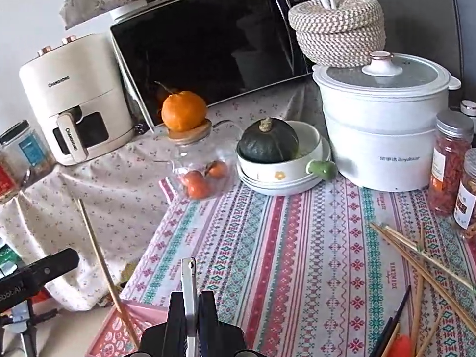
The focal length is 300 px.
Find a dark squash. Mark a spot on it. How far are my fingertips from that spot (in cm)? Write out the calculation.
Where the fingertips would meet: pixel (196, 306), depth ≈ 12.9 cm
Dark squash: pixel (269, 140), depth ≈ 46.4 cm
Ahead = object depth - fingertip depth = 46.4 - 12.9 = 33.5 cm
Right of the fingertips ≈ 12.0 cm
Down from the fingertips ≈ -17.0 cm
Straight-line distance = sqrt(ahead^2 + right^2 + down^2) = sqrt(33.5^2 + 12.0^2 + (-17.0)^2) = 39.4 cm
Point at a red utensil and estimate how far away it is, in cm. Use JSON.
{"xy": [400, 355], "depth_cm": 23.8}
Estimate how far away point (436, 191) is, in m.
0.33
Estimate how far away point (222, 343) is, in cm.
8.8
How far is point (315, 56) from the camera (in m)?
0.42
